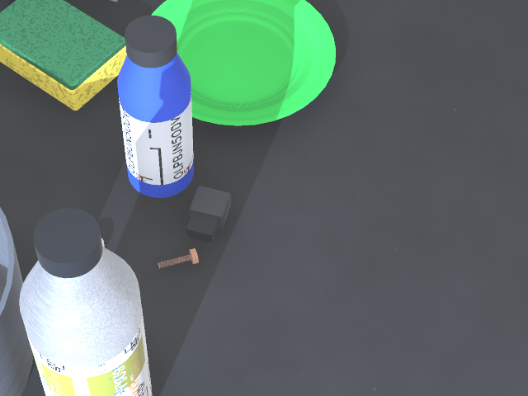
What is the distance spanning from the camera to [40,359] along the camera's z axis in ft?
1.791

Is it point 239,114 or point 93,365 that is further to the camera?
point 239,114

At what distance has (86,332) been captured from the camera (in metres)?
0.515

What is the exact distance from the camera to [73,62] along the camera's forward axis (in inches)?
29.73

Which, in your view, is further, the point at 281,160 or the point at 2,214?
the point at 281,160

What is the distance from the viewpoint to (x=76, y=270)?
489mm

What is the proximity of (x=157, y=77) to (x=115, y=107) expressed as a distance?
0.139m

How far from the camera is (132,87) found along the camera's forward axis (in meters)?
0.646

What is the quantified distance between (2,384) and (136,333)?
0.347 ft

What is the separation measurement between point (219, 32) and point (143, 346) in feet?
1.035

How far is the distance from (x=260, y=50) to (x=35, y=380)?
0.298 meters

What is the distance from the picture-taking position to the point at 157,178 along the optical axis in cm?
70.9

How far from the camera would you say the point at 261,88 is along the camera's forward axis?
0.780 m

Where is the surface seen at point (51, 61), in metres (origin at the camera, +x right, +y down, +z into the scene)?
(-0.148, -0.095, 0.755)

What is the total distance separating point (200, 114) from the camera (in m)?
0.749

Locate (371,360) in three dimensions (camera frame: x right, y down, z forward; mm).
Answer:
(66, 99, 663)

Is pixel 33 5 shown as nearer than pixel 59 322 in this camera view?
No
